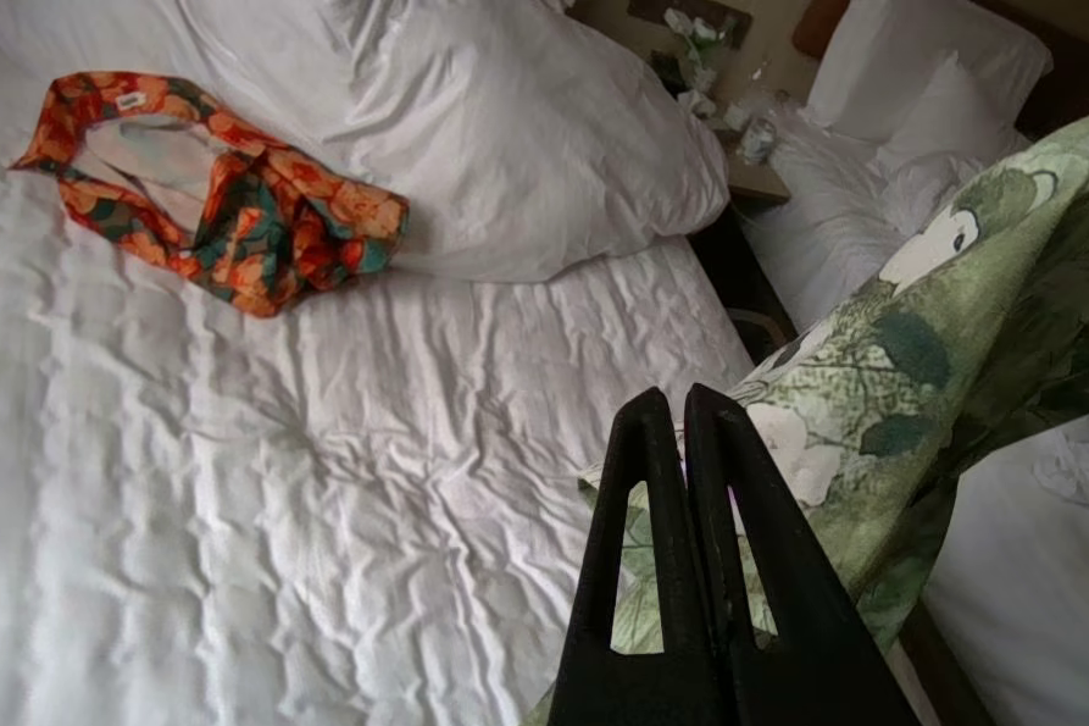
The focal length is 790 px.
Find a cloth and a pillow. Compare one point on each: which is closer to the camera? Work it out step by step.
Cloth: pixel (181, 181), depth ≈ 94.4 cm
Pillow: pixel (890, 71), depth ≈ 212.5 cm
Depths: 94.4 < 212.5
Answer: cloth
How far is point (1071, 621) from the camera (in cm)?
131.1
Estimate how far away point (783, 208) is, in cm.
199.6
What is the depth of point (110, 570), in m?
0.689
